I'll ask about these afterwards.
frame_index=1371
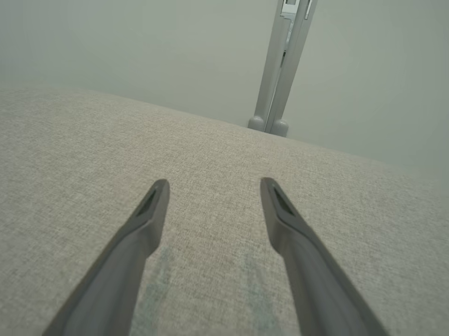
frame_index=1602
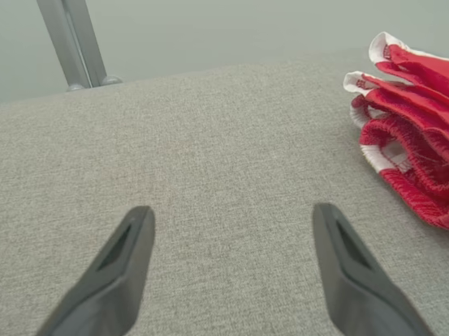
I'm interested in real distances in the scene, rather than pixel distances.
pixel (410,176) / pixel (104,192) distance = 18 cm.
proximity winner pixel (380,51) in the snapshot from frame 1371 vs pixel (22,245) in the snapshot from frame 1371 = Pixel (22,245) in the snapshot from frame 1371.
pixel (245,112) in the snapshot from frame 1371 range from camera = 59 cm.
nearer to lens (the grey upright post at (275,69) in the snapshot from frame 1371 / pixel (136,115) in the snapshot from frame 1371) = Pixel (136,115) in the snapshot from frame 1371.
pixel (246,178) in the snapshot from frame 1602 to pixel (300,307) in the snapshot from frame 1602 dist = 9 cm.
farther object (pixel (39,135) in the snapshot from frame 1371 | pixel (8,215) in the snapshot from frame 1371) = Pixel (39,135) in the snapshot from frame 1371.
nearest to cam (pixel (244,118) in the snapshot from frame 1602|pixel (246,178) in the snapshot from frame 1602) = Pixel (246,178) in the snapshot from frame 1602.
